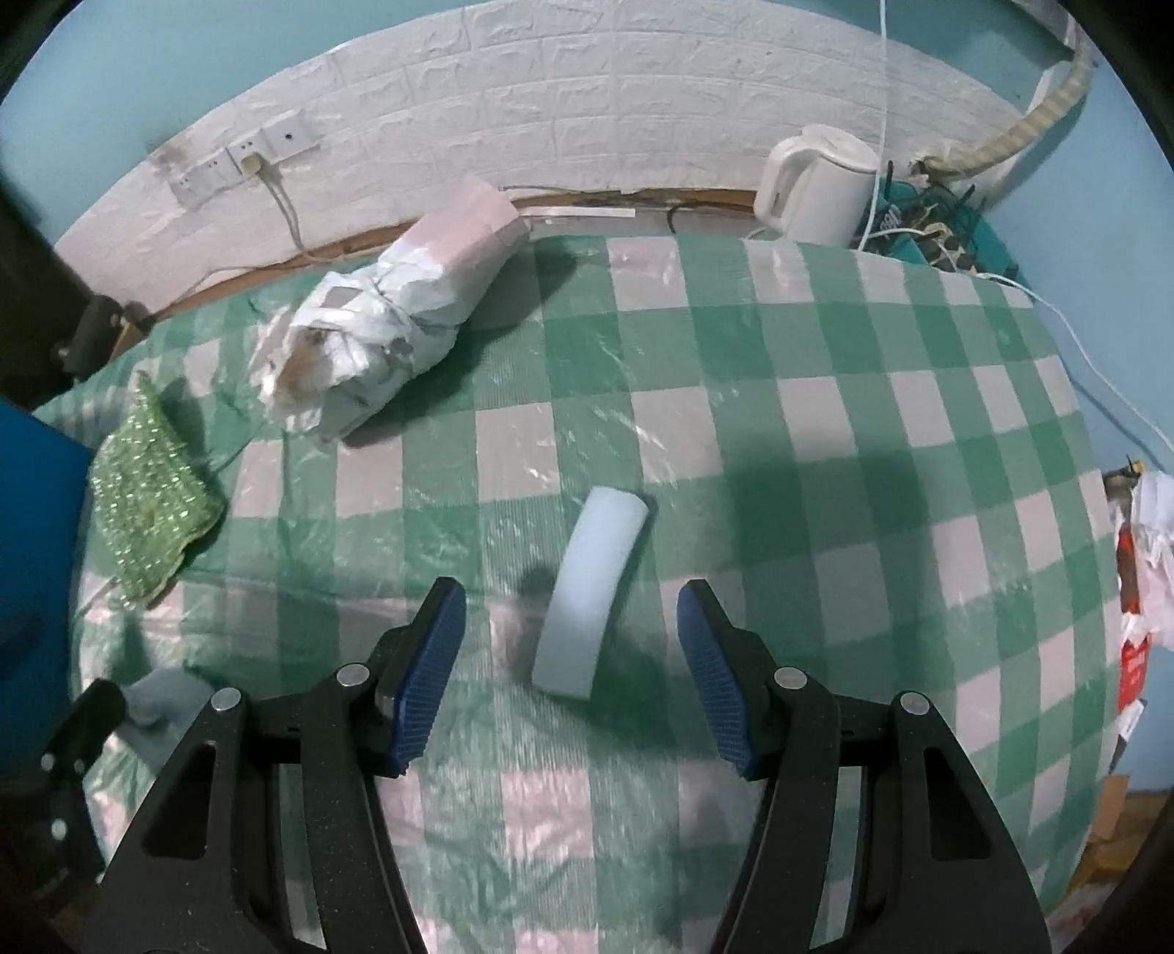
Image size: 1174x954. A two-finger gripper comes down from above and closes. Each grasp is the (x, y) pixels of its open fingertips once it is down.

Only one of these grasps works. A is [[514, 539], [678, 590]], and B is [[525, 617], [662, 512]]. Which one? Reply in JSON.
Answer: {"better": "A", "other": "slips"}

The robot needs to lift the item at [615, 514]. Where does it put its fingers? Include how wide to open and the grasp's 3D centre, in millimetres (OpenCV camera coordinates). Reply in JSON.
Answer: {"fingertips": [[525, 574], [646, 611]], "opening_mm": 42, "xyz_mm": [6, 38, 145]}

